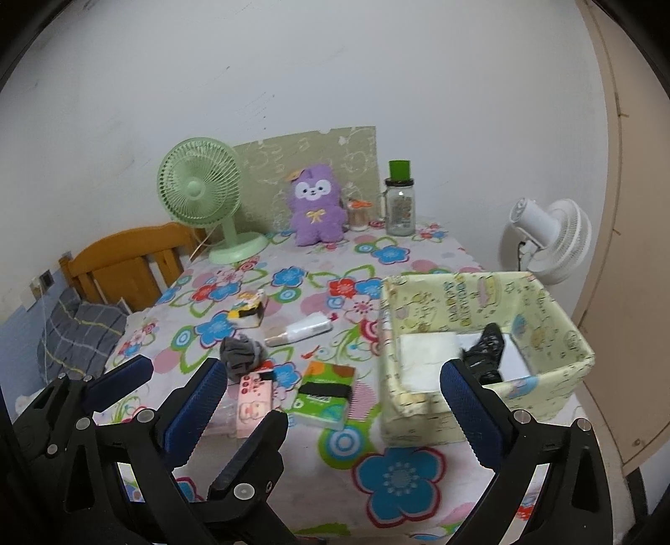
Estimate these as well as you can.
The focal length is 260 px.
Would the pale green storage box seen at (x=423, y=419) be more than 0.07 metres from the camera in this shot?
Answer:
Yes.
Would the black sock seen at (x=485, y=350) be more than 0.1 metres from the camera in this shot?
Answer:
Yes.
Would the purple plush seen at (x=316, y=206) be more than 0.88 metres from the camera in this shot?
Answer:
No.
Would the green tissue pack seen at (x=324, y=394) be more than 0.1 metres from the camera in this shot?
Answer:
Yes.
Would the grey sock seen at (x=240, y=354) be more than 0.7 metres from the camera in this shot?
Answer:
No.
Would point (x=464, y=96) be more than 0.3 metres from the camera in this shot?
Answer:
Yes.
